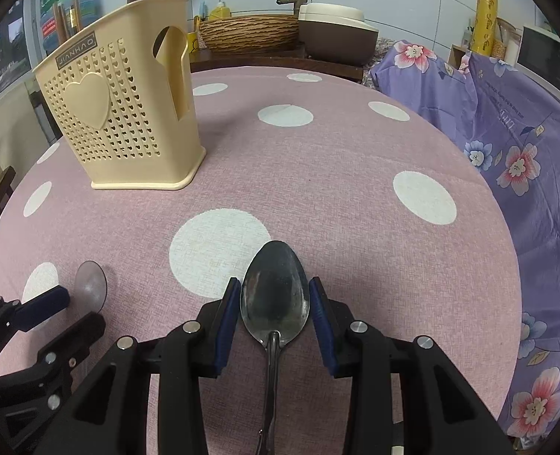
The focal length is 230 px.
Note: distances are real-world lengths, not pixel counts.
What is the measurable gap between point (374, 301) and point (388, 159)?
15.6cm

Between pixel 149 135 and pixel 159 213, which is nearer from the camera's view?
pixel 149 135

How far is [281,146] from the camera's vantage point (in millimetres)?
218

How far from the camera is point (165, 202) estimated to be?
17.1cm

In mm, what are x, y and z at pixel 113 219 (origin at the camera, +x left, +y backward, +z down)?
(144, -160, -7)

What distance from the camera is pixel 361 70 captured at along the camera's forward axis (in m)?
0.508

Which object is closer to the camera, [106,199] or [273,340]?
[273,340]

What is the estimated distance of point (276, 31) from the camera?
520mm

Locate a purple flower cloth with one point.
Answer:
[497, 143]

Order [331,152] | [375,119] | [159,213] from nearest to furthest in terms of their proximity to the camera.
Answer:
[159,213]
[331,152]
[375,119]

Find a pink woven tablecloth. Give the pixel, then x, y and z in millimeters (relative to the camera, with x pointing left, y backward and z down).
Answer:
(330, 165), at (-46, -200, -57)

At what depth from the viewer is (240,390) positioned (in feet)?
0.307

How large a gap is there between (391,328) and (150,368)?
124 mm

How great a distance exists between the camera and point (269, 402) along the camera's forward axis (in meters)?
0.089

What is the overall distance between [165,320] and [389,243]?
0.155 m

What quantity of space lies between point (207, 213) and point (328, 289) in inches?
4.00

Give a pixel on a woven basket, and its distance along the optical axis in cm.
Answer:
[248,31], 49.8 cm

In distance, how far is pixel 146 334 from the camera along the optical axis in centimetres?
10.7

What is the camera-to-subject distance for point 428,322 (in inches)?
4.41

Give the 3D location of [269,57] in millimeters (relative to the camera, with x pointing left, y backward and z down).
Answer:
(28, -532, -497)
